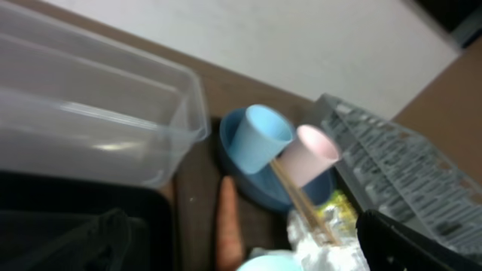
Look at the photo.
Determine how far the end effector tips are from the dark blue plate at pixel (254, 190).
214mm
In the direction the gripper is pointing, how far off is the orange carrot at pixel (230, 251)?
92mm
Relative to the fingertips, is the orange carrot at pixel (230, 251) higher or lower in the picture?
lower
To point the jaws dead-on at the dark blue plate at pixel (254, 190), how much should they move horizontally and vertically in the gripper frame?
16mm right; 124mm down
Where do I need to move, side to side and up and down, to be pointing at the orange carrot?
12mm left; 132mm down
